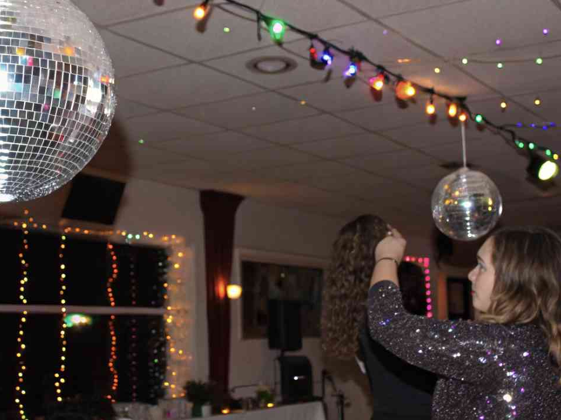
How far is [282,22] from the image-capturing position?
366 centimetres

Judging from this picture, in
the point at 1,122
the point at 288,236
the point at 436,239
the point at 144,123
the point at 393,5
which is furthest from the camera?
the point at 436,239

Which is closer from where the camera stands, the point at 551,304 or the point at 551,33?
the point at 551,304

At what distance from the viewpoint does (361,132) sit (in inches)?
226

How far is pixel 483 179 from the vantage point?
4.45 m

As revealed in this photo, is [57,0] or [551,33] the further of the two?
[551,33]

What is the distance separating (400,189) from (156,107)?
3671 mm

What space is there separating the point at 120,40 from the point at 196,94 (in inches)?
37.4

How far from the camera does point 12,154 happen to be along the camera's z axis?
1.62 m

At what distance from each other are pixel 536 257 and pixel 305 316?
7.85 m

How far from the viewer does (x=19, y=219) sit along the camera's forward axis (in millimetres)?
6269

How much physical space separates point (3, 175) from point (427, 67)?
3131 millimetres

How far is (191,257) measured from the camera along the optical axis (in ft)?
25.8

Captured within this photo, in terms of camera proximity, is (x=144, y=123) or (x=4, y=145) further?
(x=144, y=123)

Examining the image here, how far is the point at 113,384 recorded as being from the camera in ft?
23.2

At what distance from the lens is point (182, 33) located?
3812 millimetres

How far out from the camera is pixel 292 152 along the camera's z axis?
6.31 m

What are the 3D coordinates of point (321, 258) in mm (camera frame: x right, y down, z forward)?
(476, 577, 9875)

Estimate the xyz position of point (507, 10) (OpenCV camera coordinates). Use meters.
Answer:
(0.98, -0.86, 3.63)

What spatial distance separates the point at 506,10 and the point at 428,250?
8684 millimetres

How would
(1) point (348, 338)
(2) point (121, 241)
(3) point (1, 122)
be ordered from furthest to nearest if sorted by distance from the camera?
1. (2) point (121, 241)
2. (1) point (348, 338)
3. (3) point (1, 122)

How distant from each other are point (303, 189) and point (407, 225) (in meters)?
3.14

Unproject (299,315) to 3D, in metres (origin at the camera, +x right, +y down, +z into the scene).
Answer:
(0.19, 1.05, 8.39)
